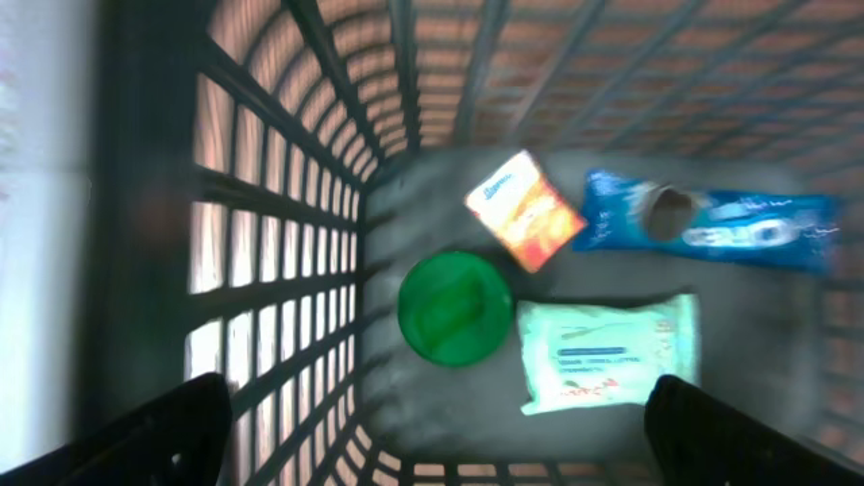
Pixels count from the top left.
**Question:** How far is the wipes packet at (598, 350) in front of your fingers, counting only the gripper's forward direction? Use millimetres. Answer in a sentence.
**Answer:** Counting only the direction the gripper points, the wipes packet at (598, 350) is ahead of the jaw tips by 180 millimeters.

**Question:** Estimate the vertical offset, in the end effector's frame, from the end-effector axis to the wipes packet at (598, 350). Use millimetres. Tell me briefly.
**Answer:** You'd move 136 millimeters down.

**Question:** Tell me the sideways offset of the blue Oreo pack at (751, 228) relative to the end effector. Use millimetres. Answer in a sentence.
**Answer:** The left-right offset of the blue Oreo pack with respect to the end effector is 237 millimeters to the right.

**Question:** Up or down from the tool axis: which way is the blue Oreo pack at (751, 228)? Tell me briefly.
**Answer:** It's down.

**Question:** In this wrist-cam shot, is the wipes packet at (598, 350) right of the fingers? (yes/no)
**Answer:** yes

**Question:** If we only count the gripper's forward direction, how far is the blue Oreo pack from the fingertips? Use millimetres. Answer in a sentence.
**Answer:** Measured along the approach axis, the fingertips are short of the blue Oreo pack by 227 millimeters.

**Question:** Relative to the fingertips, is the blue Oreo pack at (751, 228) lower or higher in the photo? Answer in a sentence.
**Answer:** In the photo, the blue Oreo pack at (751, 228) appears higher than the fingertips.

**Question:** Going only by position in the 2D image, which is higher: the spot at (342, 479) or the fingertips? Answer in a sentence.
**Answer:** The fingertips are higher in the 2D image.

